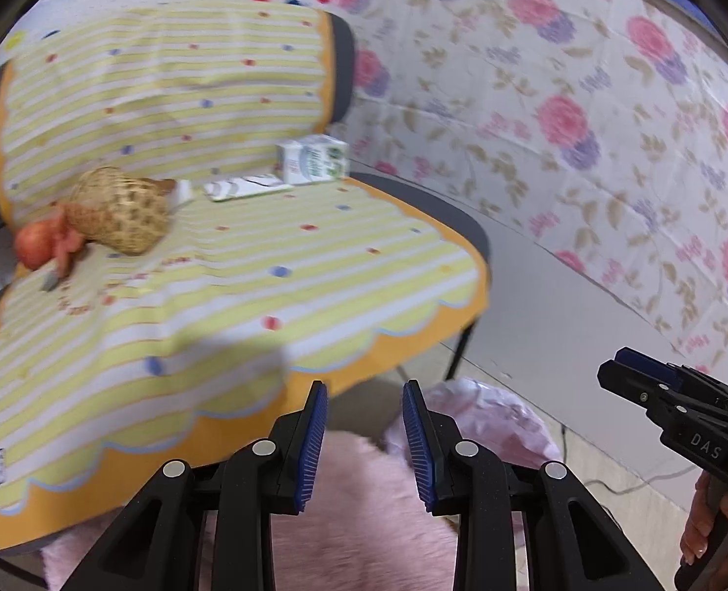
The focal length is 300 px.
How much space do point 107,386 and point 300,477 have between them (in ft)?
0.510

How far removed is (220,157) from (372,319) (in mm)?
380

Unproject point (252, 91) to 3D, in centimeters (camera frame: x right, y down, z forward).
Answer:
(-17.3, -32.5, 37.5)

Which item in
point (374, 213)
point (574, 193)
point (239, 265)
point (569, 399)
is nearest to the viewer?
point (239, 265)

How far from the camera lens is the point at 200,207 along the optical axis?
0.341 metres

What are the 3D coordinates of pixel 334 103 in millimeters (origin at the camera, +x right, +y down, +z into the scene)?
(-53, -352, 474)

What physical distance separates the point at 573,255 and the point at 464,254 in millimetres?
381

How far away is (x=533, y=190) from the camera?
1.740 ft

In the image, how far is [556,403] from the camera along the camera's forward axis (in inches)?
26.68

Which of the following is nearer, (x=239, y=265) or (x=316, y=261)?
(x=239, y=265)

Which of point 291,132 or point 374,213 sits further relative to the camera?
point 291,132

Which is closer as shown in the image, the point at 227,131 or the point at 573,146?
the point at 227,131

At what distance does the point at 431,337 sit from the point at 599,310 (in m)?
0.522

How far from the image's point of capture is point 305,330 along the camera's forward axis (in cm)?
21.1

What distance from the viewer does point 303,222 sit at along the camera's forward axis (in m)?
0.337

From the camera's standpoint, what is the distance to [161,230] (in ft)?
0.819

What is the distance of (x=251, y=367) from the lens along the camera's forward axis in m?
0.188

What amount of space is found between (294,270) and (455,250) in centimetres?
18.2

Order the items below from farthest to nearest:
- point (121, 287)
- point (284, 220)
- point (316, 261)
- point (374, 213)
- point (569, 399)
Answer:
1. point (569, 399)
2. point (374, 213)
3. point (284, 220)
4. point (316, 261)
5. point (121, 287)

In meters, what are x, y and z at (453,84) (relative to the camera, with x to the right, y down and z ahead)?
(0.193, -0.465, 0.523)

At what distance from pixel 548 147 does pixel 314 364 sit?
589 millimetres

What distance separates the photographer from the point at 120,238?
0.691 ft

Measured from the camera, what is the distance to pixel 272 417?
18.9cm
